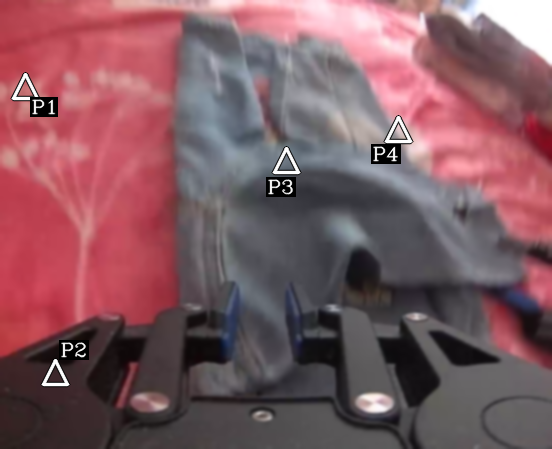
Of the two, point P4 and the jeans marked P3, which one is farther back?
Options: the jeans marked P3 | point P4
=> point P4
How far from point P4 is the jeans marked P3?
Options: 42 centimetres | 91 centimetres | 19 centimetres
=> 19 centimetres
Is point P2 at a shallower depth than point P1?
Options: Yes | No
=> Yes
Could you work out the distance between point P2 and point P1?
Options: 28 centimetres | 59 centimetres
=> 28 centimetres
